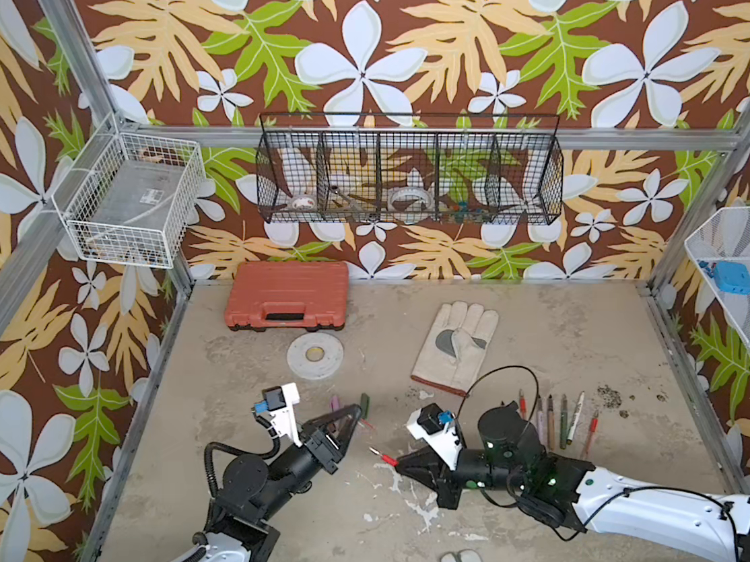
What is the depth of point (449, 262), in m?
1.222
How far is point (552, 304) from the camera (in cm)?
118.7
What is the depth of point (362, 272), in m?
1.242
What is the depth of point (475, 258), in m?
1.207
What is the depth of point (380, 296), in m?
1.213
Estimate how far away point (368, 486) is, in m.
0.906
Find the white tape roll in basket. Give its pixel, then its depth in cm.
(414, 201), 109.2 cm
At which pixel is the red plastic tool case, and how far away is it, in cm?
(311, 295), 116.1 cm
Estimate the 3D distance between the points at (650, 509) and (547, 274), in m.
0.812
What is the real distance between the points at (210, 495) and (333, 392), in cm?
43.9
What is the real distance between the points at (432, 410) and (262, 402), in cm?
24.3
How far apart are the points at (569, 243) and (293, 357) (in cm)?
69.8
